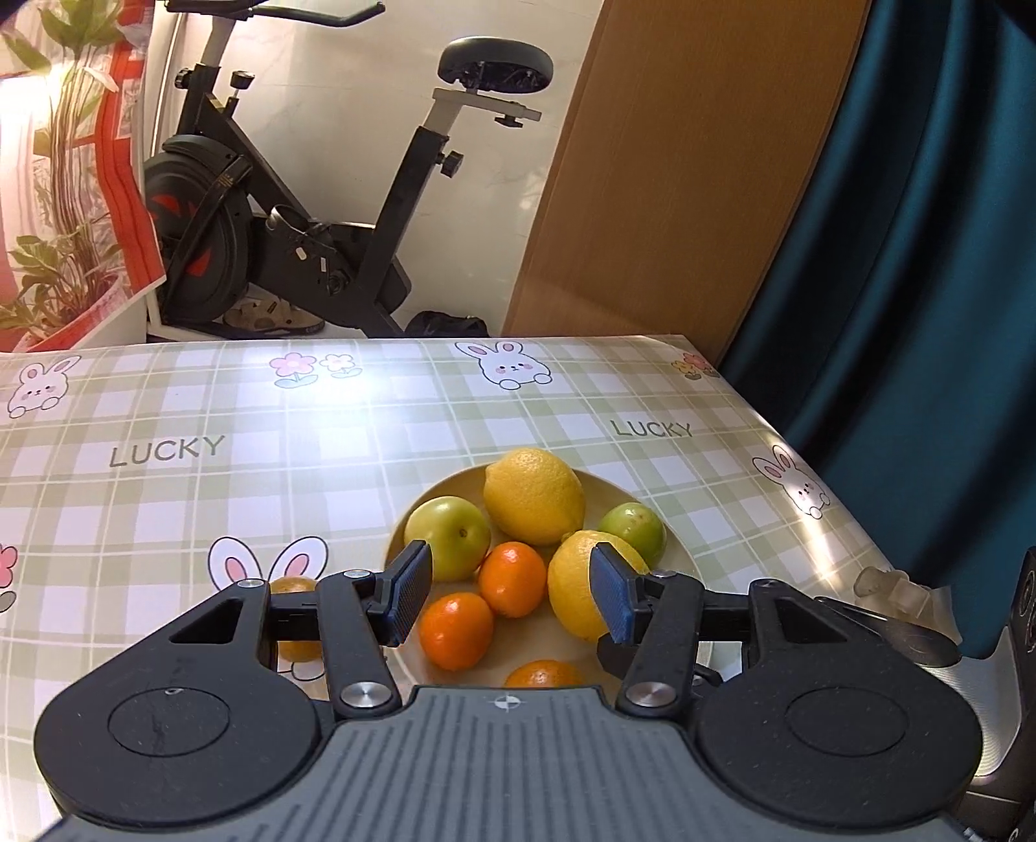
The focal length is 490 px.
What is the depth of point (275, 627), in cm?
8.8
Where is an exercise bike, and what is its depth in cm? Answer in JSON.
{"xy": [343, 273], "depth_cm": 94.7}
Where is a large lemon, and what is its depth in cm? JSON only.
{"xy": [534, 495], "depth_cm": 26.8}
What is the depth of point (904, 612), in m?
0.277
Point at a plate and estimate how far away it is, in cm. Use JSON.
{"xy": [537, 635], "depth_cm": 25.2}
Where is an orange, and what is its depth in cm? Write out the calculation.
Pixel: (512, 577)
Edges: (501, 615), (524, 544)
Size in pixels = √((524 − 501)² + (615 − 544)²) = 75 px
Actual size ≈ 3.9 cm
Depth = focal length × actual size ÷ size in pixels = 490 × 3.9 ÷ 75 = 25.5 cm
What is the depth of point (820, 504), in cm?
41.2
